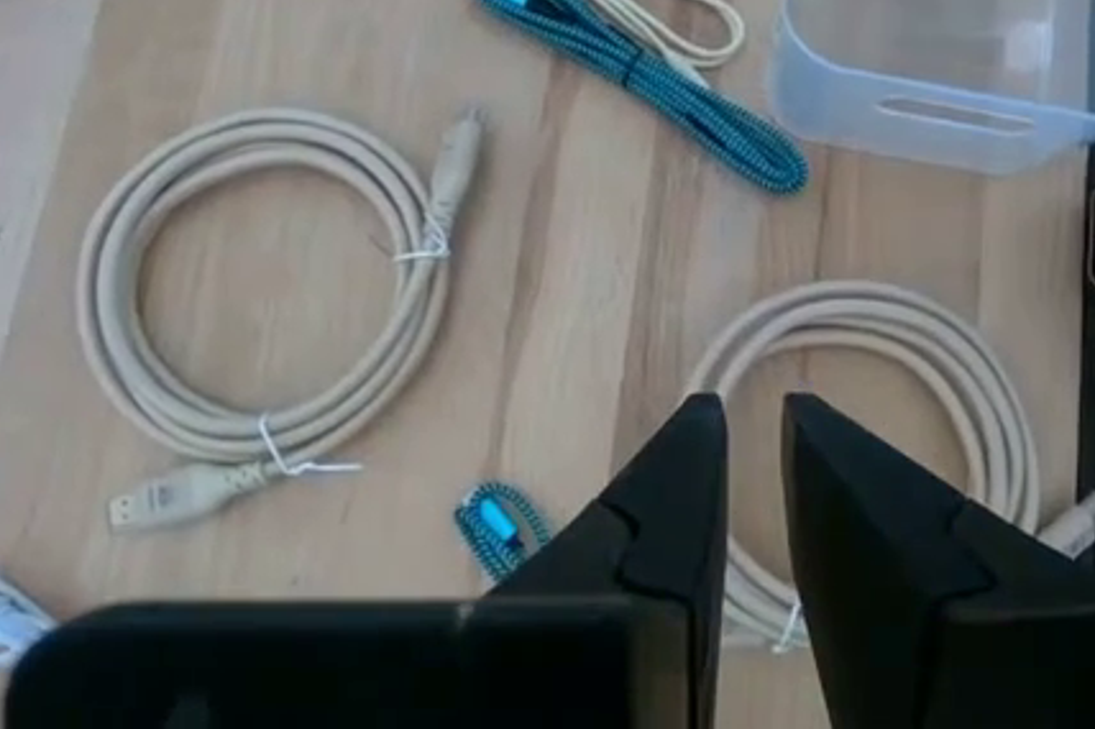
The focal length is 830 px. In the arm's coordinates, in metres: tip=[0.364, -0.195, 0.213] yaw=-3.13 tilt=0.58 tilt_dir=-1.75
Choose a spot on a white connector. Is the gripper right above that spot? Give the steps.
White connector: at (180, 497)
Spot straight below the gripper: (634, 451)
Gap right in the picture ≈ -0.163 m
Gap up in the picture ≈ -0.017 m
Picture right, in the arm's axes = (cos(yaw), sin(yaw)) = (cos(-3.13), sin(-3.13)) = (-1.000, -0.012)
Picture up, in the arm's axes = (-sin(yaw), cos(yaw)) = (0.012, -1.000)
Move = gap right × picture right + gap up × picture up = -0.163 × (-1.000, -0.012) + (-0.017) × (0.012, -1.000) = (0.163, 0.019) m
Target = tip + move = (0.364, -0.195) + (0.163, 0.019) = (0.527, -0.176) m
Length of the move = √(0.163² + 0.019²) = 0.164 m
Lined up (within 0.02 m)? 0.164 ≥ 0.02, so no
